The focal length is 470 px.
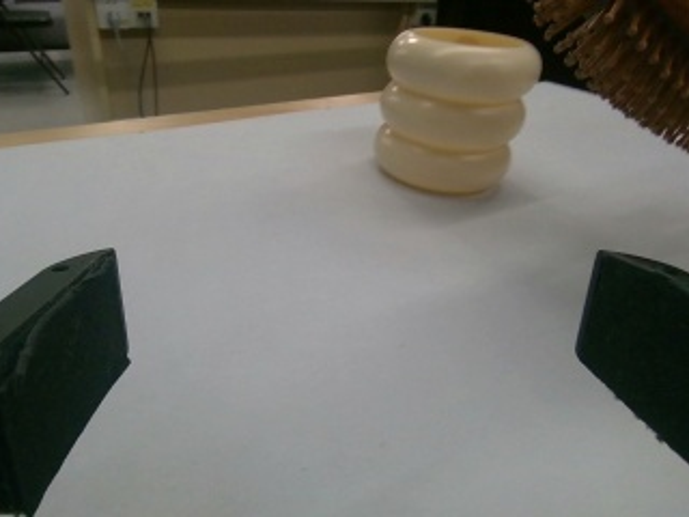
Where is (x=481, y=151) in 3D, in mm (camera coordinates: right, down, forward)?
(93, -74, 332)

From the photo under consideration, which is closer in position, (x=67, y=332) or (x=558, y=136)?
(x=67, y=332)

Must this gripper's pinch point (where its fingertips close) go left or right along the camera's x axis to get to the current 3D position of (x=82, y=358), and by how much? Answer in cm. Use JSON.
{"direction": "left", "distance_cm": 4.1}

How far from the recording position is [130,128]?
46.2 centimetres

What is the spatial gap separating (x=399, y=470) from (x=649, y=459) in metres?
0.096

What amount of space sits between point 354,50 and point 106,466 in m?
1.807

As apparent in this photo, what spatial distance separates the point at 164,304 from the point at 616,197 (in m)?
0.353

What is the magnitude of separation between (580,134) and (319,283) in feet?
1.293

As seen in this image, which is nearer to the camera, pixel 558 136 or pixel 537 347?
pixel 537 347

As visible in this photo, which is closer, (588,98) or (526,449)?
(526,449)

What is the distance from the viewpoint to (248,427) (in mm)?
171

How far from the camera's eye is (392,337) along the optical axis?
223 millimetres

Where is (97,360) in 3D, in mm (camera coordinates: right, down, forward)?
(-42, 17, 76)

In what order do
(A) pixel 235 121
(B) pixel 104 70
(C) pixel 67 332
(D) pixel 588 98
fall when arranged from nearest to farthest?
1. (C) pixel 67 332
2. (A) pixel 235 121
3. (D) pixel 588 98
4. (B) pixel 104 70

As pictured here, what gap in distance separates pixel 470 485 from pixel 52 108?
3025 mm

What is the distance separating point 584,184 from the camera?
40.3 centimetres

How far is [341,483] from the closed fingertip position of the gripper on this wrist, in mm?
87

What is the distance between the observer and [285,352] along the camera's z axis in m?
0.206

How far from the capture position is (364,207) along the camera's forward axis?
13.02 inches

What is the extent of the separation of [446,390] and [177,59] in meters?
1.549

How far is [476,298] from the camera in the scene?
0.256 meters

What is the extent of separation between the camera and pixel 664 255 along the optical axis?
1.043 ft

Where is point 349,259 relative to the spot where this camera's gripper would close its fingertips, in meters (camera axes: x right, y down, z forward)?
(0.003, -0.001, 0.162)

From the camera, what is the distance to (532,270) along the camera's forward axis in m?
0.286

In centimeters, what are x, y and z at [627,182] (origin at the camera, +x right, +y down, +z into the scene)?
(23.8, -6.5, 41.7)

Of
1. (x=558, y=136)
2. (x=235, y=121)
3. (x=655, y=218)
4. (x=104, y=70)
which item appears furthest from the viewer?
(x=104, y=70)

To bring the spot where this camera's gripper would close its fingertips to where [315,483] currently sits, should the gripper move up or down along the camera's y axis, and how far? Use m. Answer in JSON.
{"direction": "down", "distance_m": 0.074}
